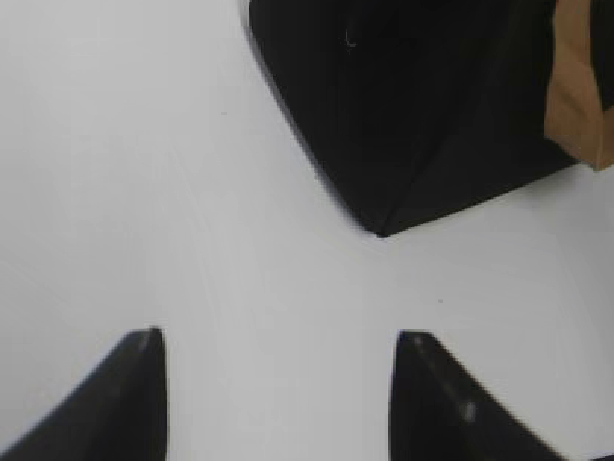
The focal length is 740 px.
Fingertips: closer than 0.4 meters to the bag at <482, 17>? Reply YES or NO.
YES
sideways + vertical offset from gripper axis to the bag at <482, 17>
0.068 meters to the right; 0.038 meters up
